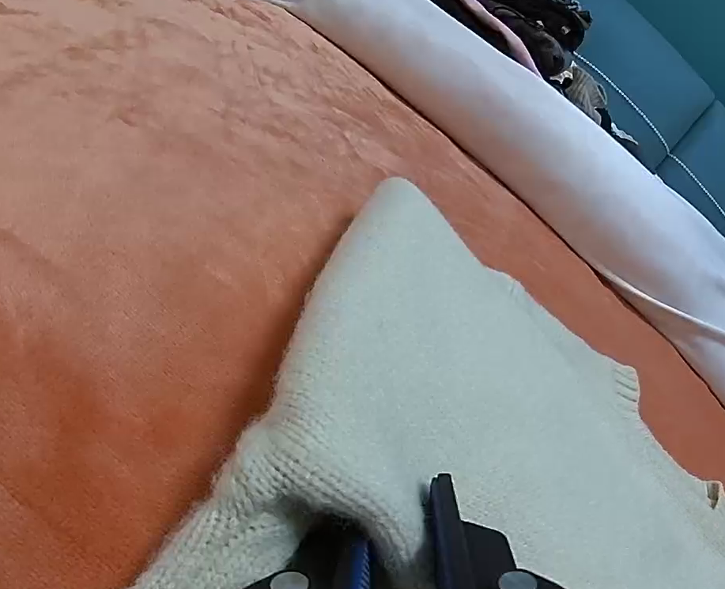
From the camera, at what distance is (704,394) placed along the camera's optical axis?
612 millimetres

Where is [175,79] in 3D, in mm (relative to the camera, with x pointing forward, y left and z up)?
(234, 102, 120)

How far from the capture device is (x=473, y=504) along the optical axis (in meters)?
0.143

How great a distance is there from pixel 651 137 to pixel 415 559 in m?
1.540

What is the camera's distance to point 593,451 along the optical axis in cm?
21.3

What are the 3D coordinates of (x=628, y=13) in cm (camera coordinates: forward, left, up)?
(115.3, -77.8, 91.0)

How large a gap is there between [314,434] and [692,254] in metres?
0.737

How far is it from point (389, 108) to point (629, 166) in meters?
0.361

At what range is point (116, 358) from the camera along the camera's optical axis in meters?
0.106

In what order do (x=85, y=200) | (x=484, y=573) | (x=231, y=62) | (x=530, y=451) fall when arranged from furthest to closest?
(x=231, y=62)
(x=530, y=451)
(x=85, y=200)
(x=484, y=573)

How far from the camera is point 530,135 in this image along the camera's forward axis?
1.836 feet

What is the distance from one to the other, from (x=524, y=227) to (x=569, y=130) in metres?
0.185

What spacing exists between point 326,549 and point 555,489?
0.127 meters

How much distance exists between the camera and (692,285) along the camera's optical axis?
623 millimetres

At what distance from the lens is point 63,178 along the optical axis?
134mm

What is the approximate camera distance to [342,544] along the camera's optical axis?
0.088 meters

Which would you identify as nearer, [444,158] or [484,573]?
[484,573]

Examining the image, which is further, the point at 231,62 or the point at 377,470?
the point at 231,62

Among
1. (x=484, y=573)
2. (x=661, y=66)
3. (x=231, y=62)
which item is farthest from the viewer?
(x=661, y=66)

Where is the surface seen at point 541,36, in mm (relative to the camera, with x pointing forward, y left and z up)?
(796, -324, 508)

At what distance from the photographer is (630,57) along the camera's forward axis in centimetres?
119.1

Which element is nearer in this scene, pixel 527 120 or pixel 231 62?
pixel 231 62

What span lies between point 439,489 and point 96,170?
14.9 centimetres
